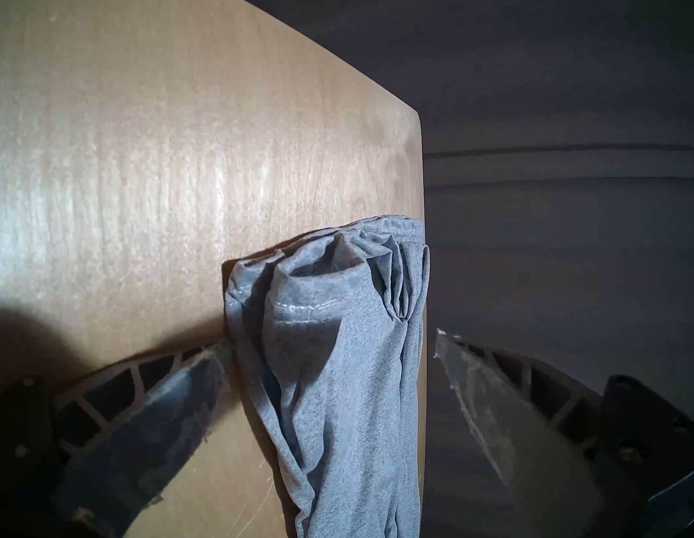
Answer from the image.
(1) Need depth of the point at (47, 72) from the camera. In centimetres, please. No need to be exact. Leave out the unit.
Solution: 6
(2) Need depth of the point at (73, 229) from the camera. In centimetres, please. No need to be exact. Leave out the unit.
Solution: 7
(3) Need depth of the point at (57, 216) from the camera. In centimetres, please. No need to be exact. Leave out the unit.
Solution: 7
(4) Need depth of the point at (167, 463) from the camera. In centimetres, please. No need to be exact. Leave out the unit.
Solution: 8
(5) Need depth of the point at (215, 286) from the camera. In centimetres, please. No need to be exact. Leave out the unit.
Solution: 11
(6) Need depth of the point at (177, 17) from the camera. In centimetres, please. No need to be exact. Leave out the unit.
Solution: 9
